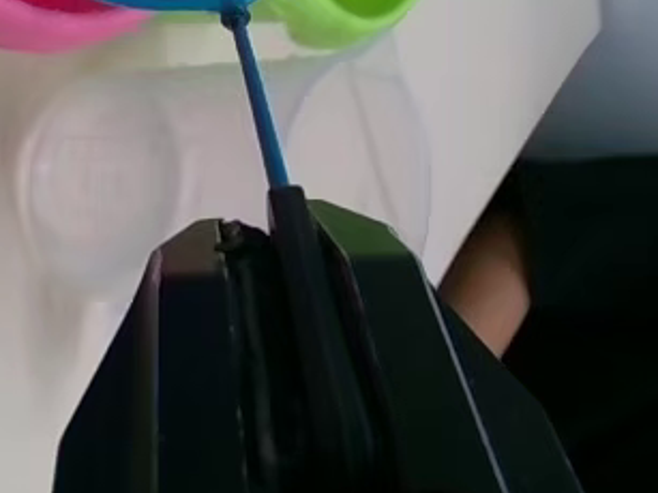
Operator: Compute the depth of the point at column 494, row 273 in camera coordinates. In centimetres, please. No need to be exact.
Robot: 82
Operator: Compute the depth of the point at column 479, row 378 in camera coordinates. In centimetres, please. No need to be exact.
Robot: 7
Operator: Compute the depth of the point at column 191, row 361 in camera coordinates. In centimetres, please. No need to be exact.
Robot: 7
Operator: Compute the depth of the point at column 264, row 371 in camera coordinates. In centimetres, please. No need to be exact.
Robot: 7
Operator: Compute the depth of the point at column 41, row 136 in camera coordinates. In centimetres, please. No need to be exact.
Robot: 26
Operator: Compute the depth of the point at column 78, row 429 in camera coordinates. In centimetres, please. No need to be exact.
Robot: 6
